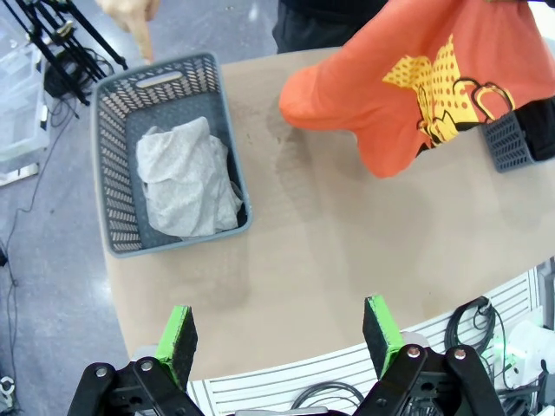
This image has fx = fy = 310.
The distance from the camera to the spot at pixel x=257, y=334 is 20.8 in.
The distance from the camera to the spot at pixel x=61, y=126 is 57.2 in.
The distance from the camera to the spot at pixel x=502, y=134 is 21.4 in.
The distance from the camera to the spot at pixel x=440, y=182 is 23.1 in.
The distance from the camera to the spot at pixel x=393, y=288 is 21.8 in.
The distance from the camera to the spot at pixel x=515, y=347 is 25.1 in.
